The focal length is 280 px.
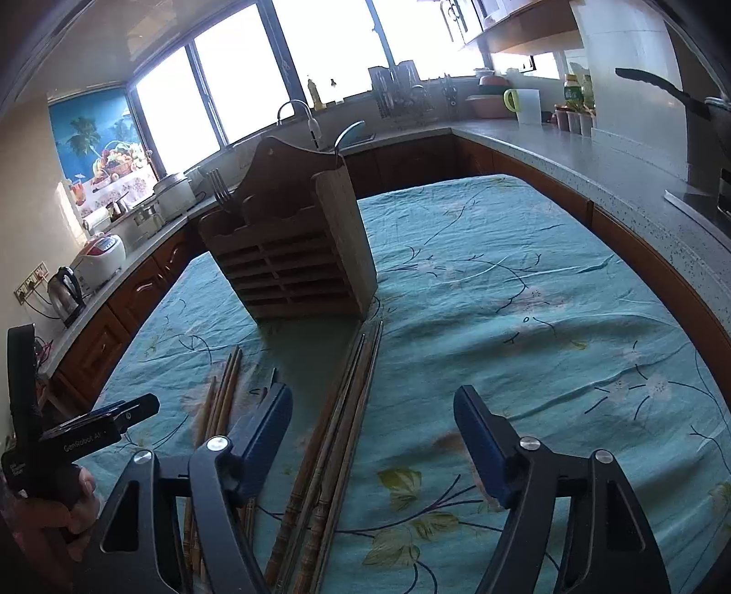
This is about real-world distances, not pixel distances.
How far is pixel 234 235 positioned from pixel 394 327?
170 mm

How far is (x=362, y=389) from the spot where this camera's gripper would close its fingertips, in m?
0.078

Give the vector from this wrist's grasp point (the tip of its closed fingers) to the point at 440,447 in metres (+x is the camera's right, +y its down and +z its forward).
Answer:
(0.041, 0.045, 0.025)

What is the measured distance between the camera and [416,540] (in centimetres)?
11.4

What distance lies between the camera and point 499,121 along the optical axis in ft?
3.093

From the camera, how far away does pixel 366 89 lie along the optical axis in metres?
1.358

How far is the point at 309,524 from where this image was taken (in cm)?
13.3

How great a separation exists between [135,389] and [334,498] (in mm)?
341

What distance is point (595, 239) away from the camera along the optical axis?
258 millimetres

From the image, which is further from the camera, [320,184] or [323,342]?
[323,342]

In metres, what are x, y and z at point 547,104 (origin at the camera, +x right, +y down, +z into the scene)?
(0.831, -0.986, 0.853)

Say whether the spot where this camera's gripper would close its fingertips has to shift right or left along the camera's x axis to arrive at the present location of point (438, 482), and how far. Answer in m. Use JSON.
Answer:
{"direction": "right", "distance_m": 0.038}

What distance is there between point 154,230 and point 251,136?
928mm

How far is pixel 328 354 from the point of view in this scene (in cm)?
24.3

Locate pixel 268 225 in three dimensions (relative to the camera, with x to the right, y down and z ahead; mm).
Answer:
(-86, -73, 217)

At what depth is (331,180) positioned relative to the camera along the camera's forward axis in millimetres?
207

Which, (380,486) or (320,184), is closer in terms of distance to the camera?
(380,486)

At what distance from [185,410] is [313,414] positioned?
15.5 centimetres

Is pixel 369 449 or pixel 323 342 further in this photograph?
pixel 323 342

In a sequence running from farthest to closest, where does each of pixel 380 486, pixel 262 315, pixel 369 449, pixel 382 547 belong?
pixel 262 315, pixel 369 449, pixel 380 486, pixel 382 547

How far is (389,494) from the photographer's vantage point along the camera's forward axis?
14.0 centimetres

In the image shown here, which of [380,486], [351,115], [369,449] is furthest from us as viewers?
[351,115]

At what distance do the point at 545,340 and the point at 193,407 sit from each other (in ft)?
1.074

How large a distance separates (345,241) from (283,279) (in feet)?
0.234

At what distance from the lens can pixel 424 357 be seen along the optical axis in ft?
0.695

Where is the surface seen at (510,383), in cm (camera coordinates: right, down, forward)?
(9.5, 4.7, 17.2)

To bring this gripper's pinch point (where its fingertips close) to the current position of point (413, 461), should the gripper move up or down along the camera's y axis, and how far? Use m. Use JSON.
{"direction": "down", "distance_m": 0.053}
